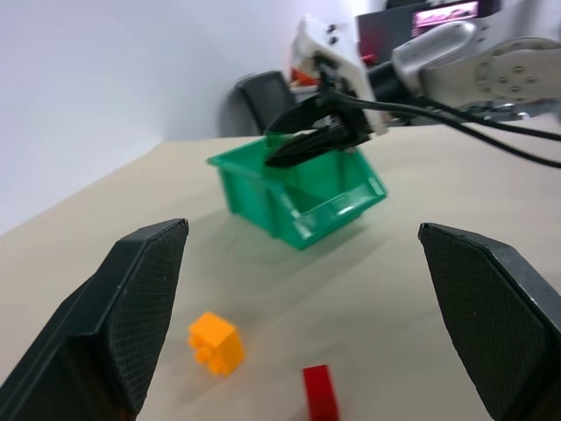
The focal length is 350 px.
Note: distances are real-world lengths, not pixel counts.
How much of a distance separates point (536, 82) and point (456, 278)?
0.780 feet

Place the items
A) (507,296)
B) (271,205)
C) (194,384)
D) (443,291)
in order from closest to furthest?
(507,296), (443,291), (194,384), (271,205)

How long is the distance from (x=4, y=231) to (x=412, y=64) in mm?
626

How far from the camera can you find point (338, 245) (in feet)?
1.190

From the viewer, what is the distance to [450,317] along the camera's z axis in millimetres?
85

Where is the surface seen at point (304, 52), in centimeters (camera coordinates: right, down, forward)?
(1.9, -12.5, 26.9)

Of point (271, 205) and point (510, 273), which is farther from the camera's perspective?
point (271, 205)

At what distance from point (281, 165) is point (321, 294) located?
0.143m

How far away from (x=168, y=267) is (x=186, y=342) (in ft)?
0.689

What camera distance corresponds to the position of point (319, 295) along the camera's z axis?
0.301 metres

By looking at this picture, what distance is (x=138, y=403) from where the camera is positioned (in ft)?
0.219

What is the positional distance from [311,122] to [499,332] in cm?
29.4

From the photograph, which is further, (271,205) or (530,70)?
(271,205)

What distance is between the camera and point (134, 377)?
6.6cm

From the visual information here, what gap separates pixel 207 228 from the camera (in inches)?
17.28

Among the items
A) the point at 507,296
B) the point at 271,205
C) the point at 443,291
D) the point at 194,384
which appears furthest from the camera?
the point at 271,205

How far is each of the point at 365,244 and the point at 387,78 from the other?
16.0 cm

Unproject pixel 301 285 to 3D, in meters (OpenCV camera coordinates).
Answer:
(0.019, 0.068, 0.317)

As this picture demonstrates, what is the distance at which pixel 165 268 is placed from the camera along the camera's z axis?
0.266 ft

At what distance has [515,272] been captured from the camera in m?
0.066

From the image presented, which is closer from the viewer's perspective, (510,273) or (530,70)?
(510,273)

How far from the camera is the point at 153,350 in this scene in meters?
0.074

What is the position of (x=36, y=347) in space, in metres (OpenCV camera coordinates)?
(-0.039, 0.022, 0.055)
